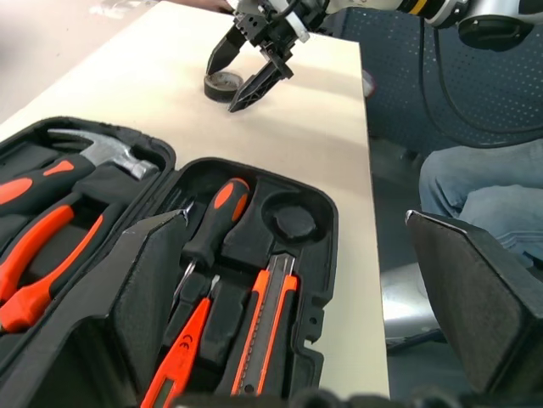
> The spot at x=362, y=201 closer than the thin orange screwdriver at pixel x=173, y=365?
No.
